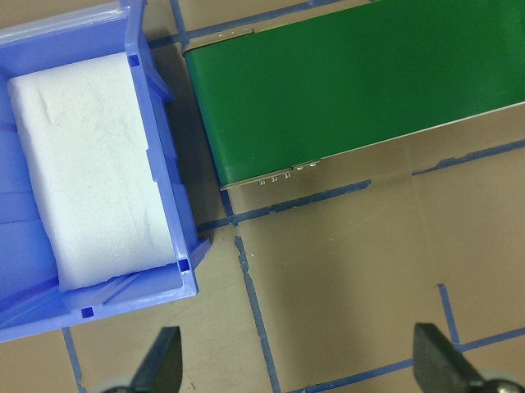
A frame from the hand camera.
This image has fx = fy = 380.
Operator: Is the blue bin located at column 34, row 306 beyond where the jaws end up after a 0.3 m advance along their pointing direction?
Robot: no
Operator: Is the blue bin located at column 34, row 306 on the gripper's right or left side? Tell me briefly.
Robot: Left, judging by the image.
